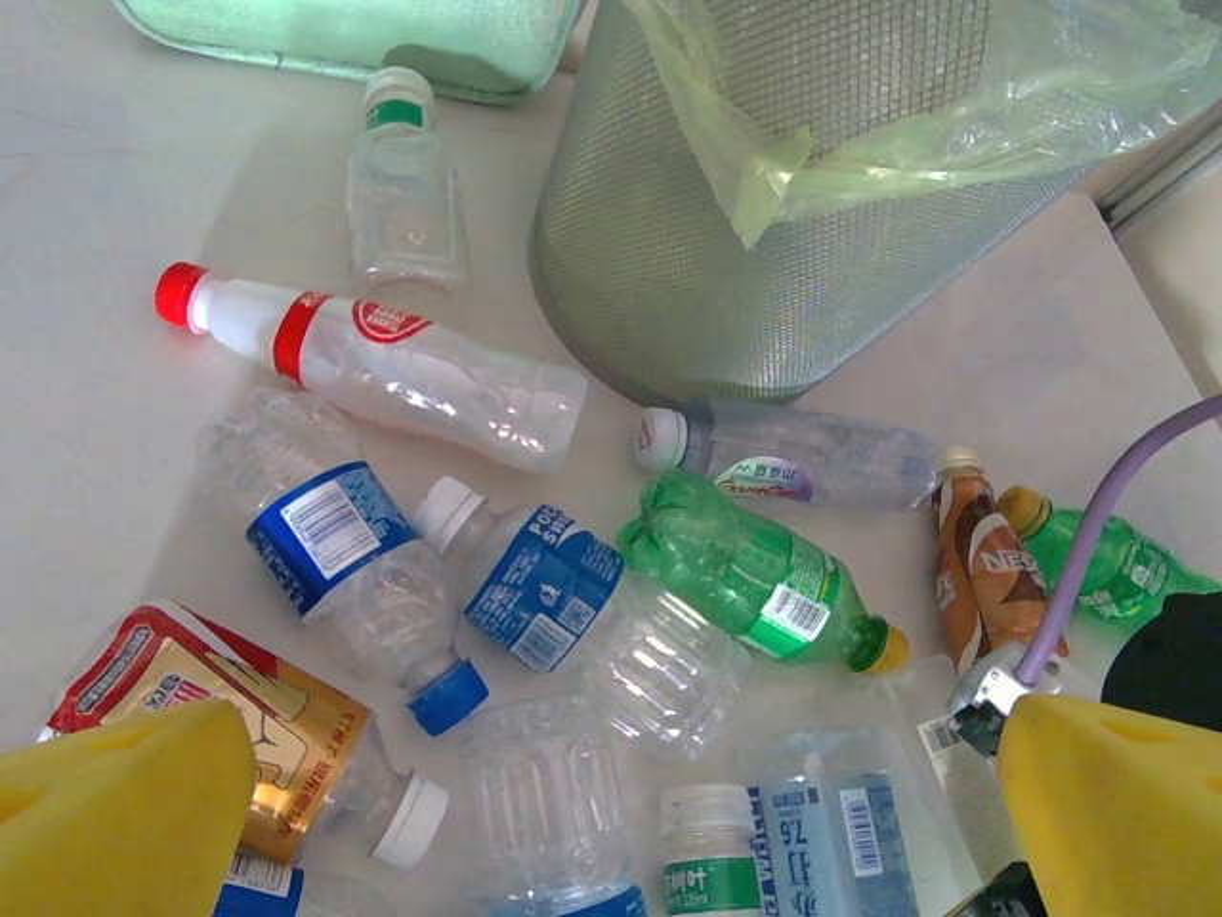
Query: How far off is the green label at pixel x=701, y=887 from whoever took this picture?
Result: 11.8 inches.
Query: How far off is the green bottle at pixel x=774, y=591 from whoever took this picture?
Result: 13.9 inches.
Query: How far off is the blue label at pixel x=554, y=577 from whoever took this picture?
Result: 12.1 inches.
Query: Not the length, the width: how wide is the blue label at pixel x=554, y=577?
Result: 1.8 inches.
